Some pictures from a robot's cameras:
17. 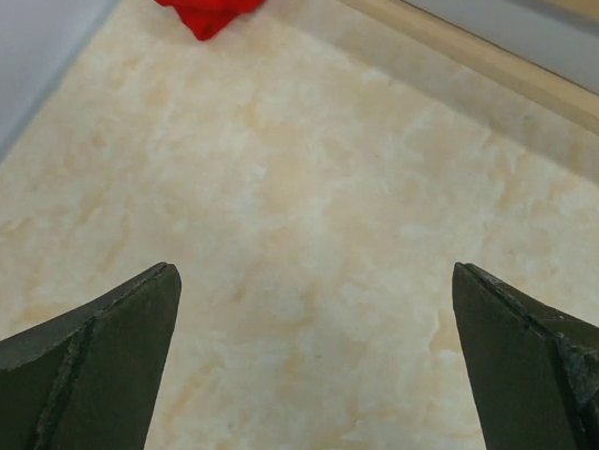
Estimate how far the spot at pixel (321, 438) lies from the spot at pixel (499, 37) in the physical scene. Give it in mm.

332 mm

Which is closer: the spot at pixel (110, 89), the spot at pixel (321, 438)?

the spot at pixel (321, 438)

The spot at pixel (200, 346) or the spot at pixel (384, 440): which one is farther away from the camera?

the spot at pixel (200, 346)

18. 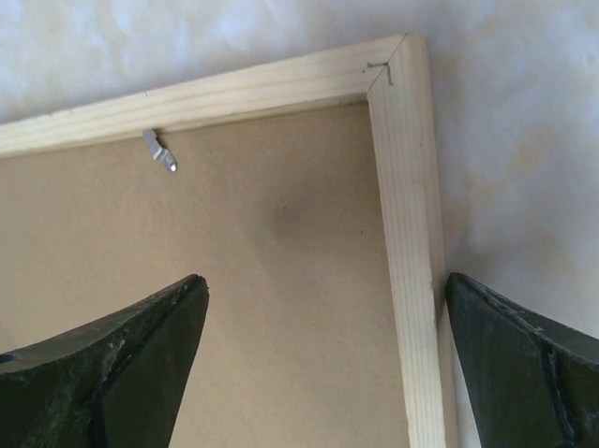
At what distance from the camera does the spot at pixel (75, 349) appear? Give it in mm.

83 mm

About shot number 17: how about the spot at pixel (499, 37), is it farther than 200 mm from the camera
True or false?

true

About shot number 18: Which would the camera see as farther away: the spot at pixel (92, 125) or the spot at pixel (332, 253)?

the spot at pixel (92, 125)

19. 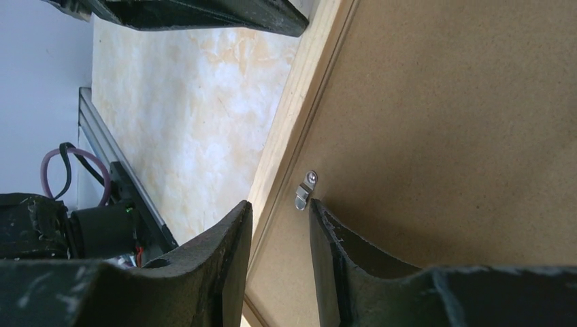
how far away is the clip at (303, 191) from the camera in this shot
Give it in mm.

157 mm

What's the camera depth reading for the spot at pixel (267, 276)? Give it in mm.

190 mm

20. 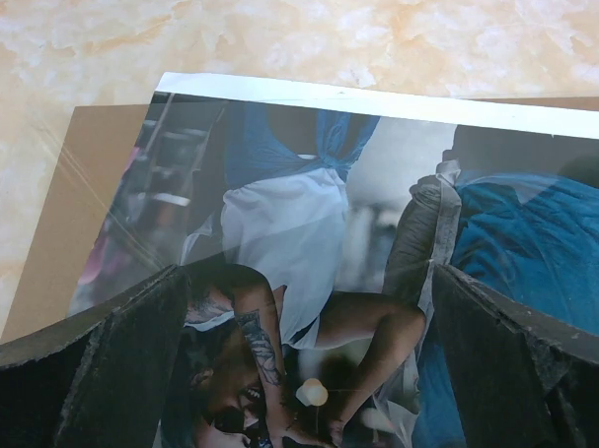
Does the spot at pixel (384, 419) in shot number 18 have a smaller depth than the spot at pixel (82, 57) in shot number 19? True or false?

true

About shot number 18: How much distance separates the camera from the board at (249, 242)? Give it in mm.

185 mm

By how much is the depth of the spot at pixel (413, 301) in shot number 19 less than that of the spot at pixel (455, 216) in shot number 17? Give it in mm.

312 mm

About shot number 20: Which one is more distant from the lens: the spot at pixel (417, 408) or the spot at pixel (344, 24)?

the spot at pixel (344, 24)

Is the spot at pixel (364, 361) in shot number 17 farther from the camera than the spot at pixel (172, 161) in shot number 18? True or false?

true

